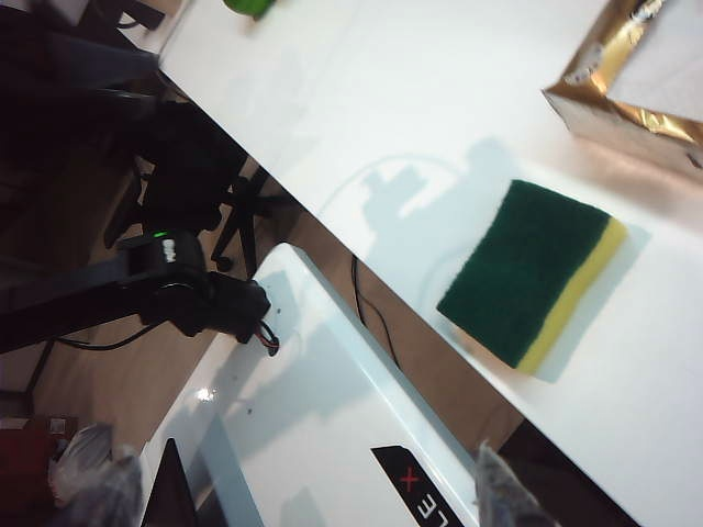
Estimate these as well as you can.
Distance from camera: which is greater, the spot at (533, 192) or the spot at (219, 310)?
Farther: the spot at (219, 310)
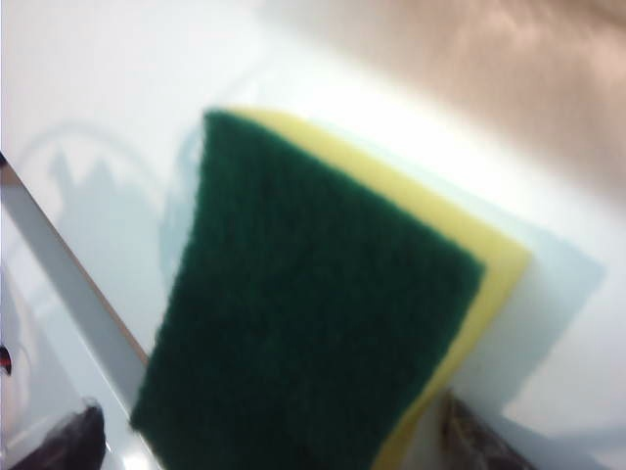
Distance from camera: which is greater, the spot at (37, 107) or the spot at (594, 151)?
Farther: the spot at (37, 107)
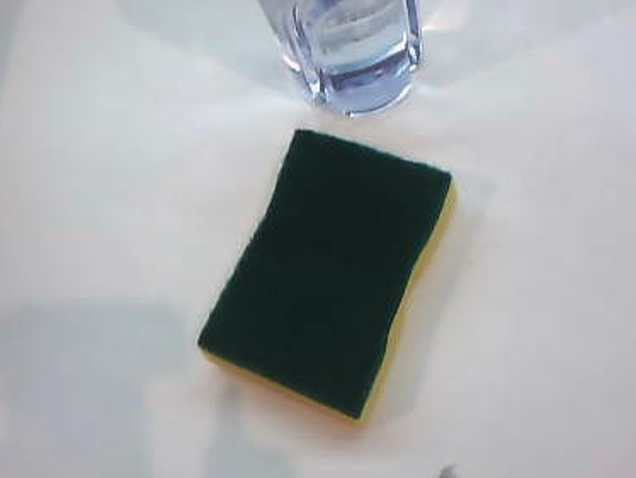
Distance from camera: which is greater, the spot at (252, 475) or the spot at (58, 118)?
Farther: the spot at (58, 118)
